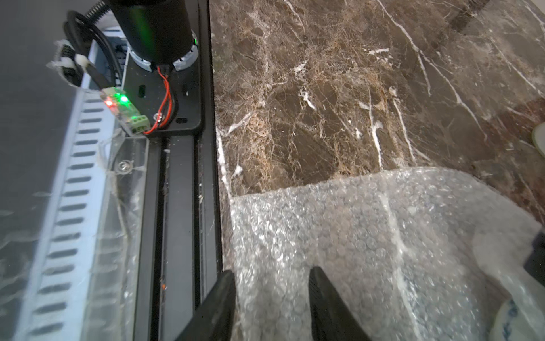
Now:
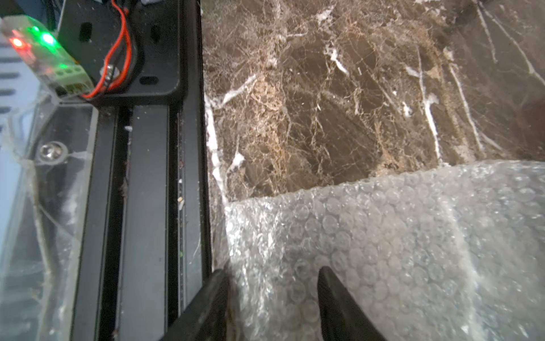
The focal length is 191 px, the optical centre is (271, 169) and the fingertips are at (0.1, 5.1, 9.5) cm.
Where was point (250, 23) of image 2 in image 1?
[247, 76]
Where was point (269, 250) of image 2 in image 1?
[258, 226]
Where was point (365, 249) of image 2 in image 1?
[322, 226]
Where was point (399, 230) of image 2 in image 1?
[347, 215]
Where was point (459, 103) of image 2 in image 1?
[399, 127]
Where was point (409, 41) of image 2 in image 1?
[362, 83]
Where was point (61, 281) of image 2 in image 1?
[131, 243]
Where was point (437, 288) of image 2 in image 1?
[373, 253]
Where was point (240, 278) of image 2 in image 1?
[239, 243]
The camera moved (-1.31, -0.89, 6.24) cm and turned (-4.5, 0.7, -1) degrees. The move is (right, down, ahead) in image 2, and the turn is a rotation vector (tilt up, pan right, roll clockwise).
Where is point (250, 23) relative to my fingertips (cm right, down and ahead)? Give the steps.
In image 1: (247, 76)
Lens distortion: small
With the camera's turn undone = (247, 76) rotated by (4.5, -0.7, 1) degrees = (245, 56)
Shift in y = 56 − 23 = 33 px
Pixels from centre = 56 − 169 = -113 px
Depth = (focal length × move down − pixels from centre × move ahead) ÷ shift = (191 × (-0.89) − (-113) × 6.24) ÷ 33 = (-169.99 − (-705.12)) ÷ 33 = 535.13 ÷ 33 = 16.2 cm
Right of the camera ≈ -1.8 cm
Down from the camera ≈ -11.5 cm
Offset = (right, down, depth) − fingertips = (-1.8, -11.5, 16.2) − (0.1, 5.1, 9.5) = (-1.9, -16.6, 6.7) cm
Is that point where the fingertips would close? no
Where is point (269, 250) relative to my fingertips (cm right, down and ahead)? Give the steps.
In image 1: (258, 226)
Lens distortion: small
With the camera's turn undone = (258, 226) rotated by (4.5, -0.7, 1) degrees = (255, 210)
Shift in y = 210 − 250 = -40 px
Pixels from centre = 210 − 169 = 41 px
Depth = (focal length × move down − pixels from centre × move ahead) ÷ shift = (191 × (-0.89) − 41 × 6.24) ÷ (-40) = (-169.99 − 255.84) ÷ (-40) = -425.83 ÷ (-40) = 10.6 cm
Right of the camera ≈ -0.1 cm
Down from the camera ≈ 4.3 cm
Offset = (right, down, depth) − fingertips = (-0.1, 4.3, 10.6) − (0.1, 5.1, 9.5) = (-0.2, -0.8, 1.1) cm
Is that point where the fingertips would close? maybe
